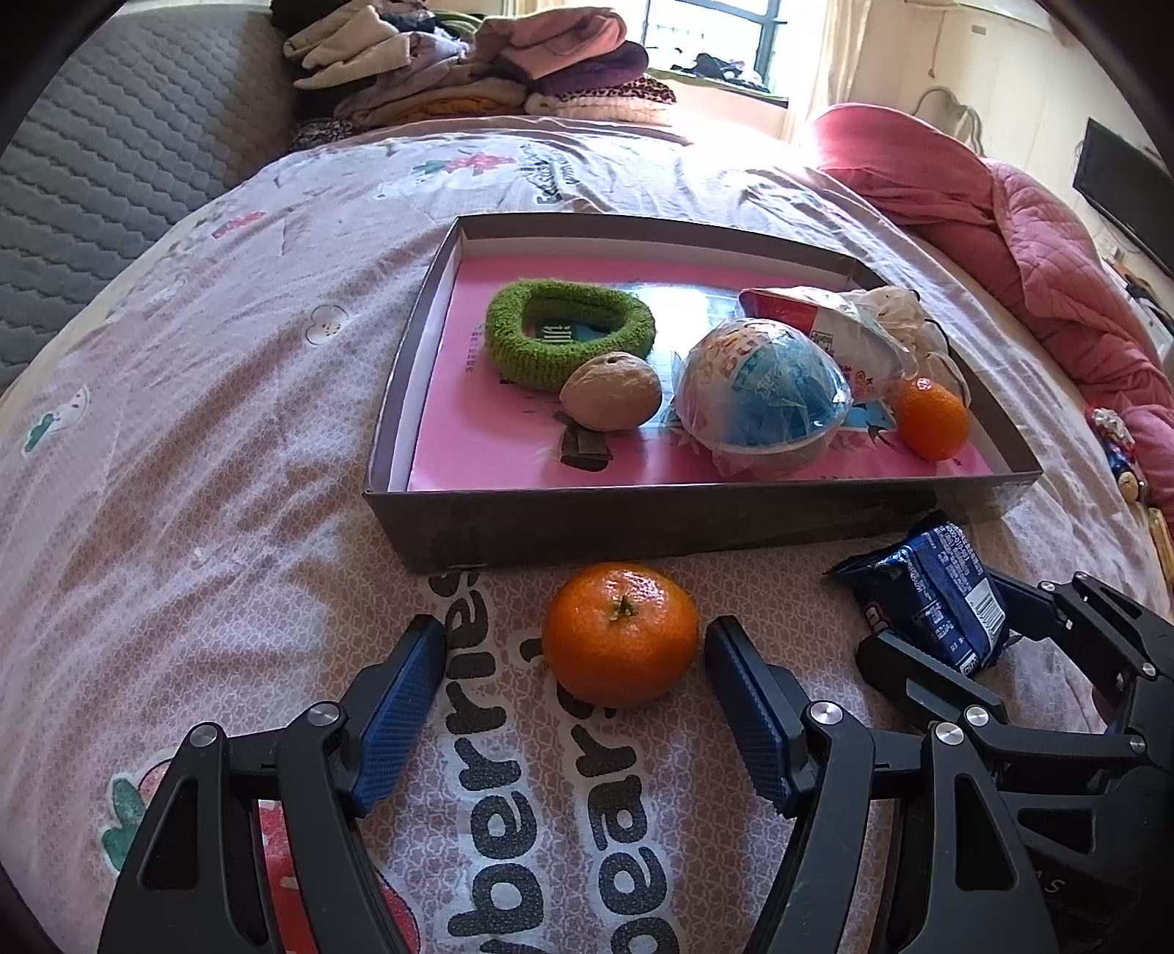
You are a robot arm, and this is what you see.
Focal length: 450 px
Would an on-camera flash light the walnut less strongly than the tangerine at x=621, y=635?
Answer:
Yes.
With y measured downward from the top of the image, whose center has the higher y number, the walnut or the tangerine at x=621, y=635?
Answer:
The tangerine.
When painting this scene from back to front, would the walnut be painted before the tangerine at x=621, y=635?
Answer:
Yes.
